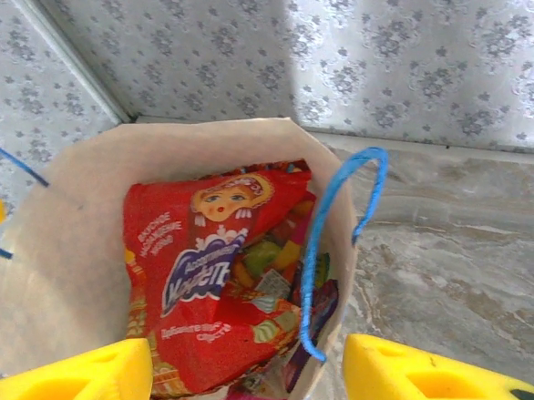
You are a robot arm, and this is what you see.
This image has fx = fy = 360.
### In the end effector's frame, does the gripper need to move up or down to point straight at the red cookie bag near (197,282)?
down

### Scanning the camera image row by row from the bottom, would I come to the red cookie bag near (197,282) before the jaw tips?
no

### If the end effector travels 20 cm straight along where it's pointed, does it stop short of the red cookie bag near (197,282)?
no

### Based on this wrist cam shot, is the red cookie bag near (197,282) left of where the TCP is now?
yes

